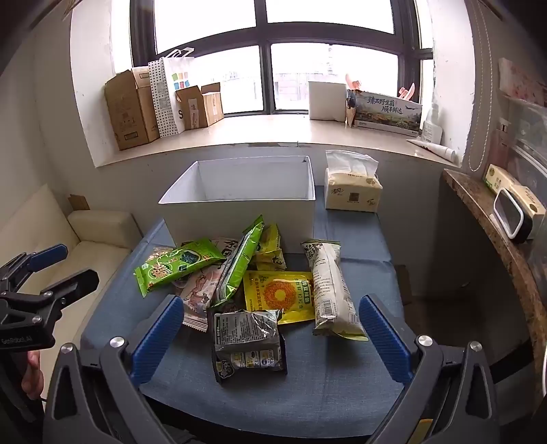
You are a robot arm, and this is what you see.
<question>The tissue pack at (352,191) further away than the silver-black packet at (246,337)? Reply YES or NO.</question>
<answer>YES.</answer>
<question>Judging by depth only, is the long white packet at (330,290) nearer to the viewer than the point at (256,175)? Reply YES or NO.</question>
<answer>YES.</answer>
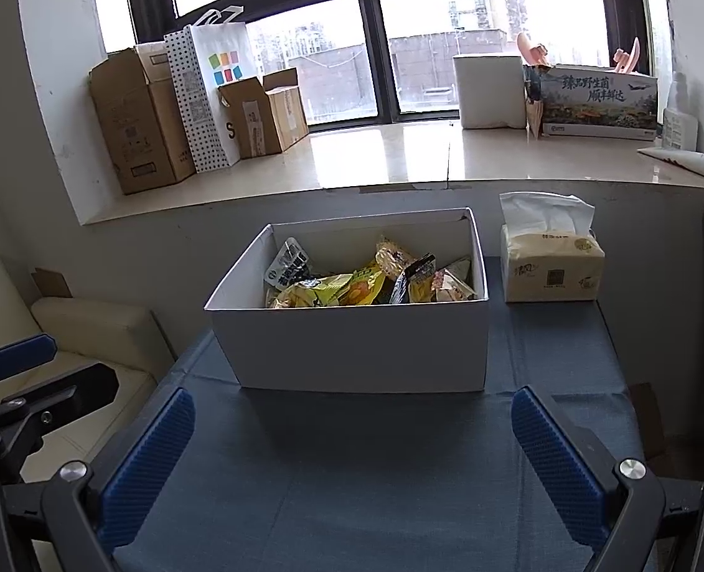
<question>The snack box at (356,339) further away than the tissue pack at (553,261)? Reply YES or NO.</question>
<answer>NO.</answer>
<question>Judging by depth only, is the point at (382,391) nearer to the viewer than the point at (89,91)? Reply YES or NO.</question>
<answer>YES.</answer>
